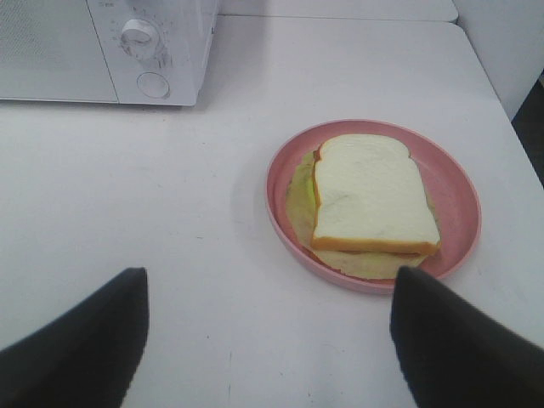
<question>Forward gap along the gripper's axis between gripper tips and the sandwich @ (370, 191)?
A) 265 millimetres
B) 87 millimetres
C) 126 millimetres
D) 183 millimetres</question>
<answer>A) 265 millimetres</answer>
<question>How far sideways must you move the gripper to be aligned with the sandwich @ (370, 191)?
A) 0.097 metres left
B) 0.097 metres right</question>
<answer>B) 0.097 metres right</answer>
